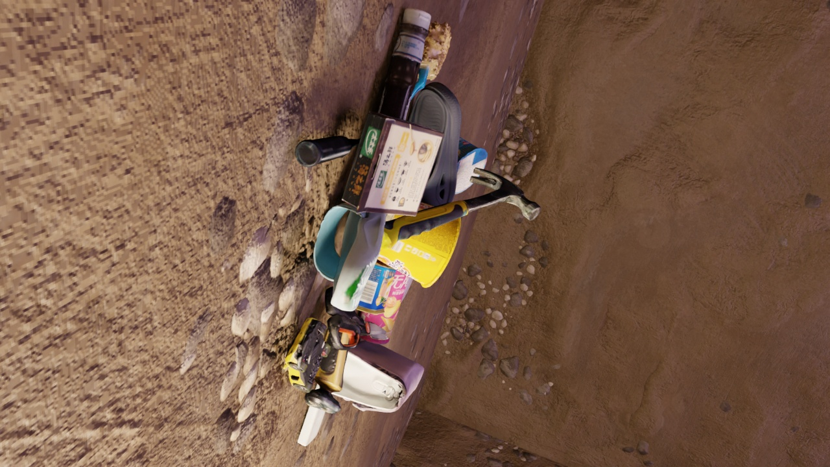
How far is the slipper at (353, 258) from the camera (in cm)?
72.8
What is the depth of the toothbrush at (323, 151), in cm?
66.7
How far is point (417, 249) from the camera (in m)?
0.920
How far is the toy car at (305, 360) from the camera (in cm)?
78.5
